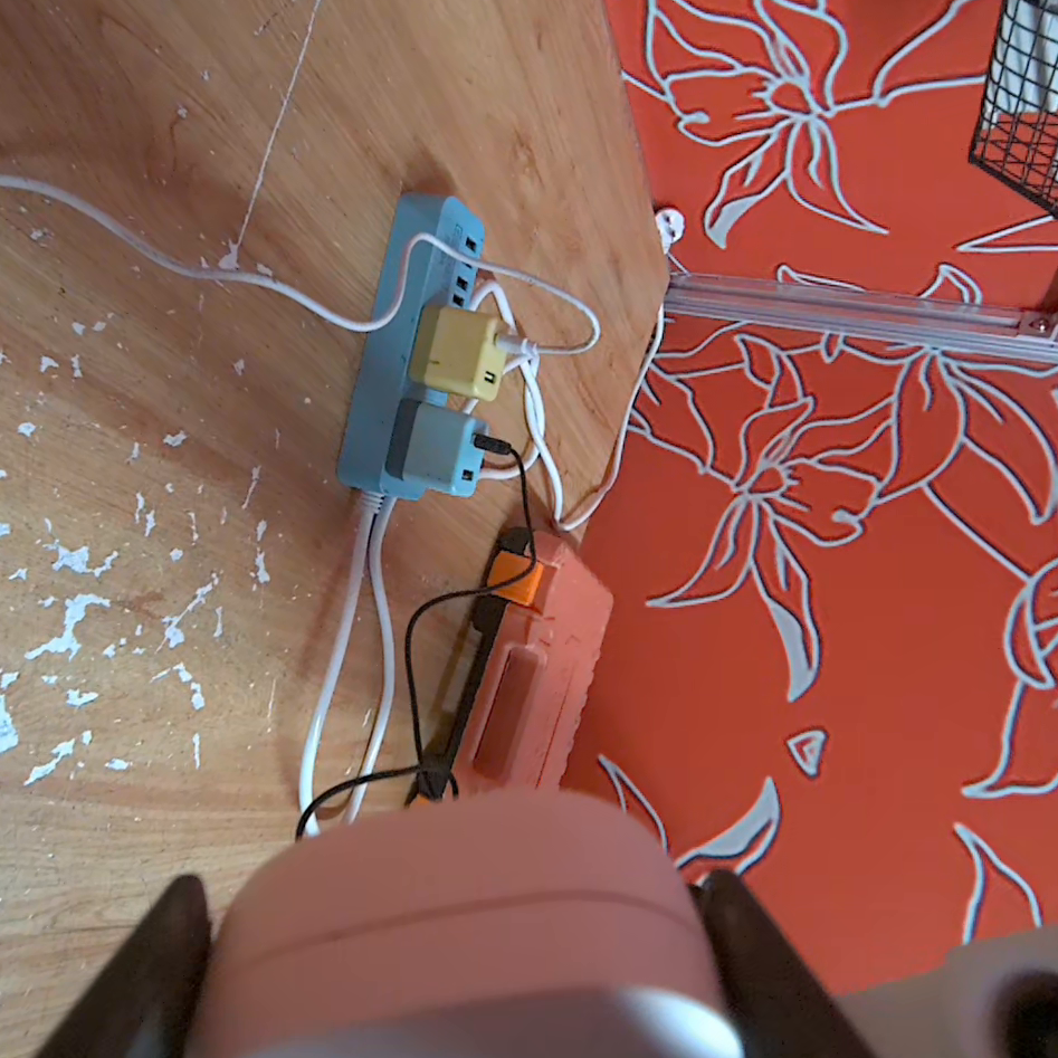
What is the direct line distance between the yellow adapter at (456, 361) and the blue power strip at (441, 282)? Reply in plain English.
Looks like 0.054 meters.

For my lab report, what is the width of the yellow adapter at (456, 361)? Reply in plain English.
I'd say 0.048 meters.

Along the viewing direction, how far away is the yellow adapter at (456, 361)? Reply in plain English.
0.390 meters or so.

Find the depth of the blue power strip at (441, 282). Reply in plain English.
Approximately 0.418 meters.

